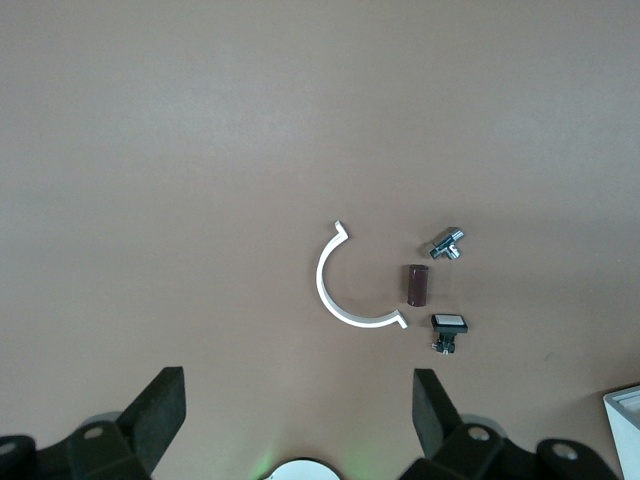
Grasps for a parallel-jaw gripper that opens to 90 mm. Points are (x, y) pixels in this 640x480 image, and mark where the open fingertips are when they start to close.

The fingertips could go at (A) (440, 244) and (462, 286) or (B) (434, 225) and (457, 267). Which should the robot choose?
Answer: B

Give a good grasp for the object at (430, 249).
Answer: [[437, 230], [456, 261]]

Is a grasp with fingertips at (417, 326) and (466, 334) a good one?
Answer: Yes

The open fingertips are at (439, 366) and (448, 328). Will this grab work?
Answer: No

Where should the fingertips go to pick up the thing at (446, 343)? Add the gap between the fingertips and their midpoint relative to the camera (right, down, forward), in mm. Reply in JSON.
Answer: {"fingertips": [[424, 332], [470, 329]], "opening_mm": 73, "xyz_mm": [201, 140, 625]}

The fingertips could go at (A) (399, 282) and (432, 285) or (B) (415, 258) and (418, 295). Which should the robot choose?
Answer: A

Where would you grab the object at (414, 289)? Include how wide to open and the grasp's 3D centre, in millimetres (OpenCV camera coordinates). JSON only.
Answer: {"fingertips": [[401, 282], [431, 284]], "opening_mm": 47, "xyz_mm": [147, 62, 614]}

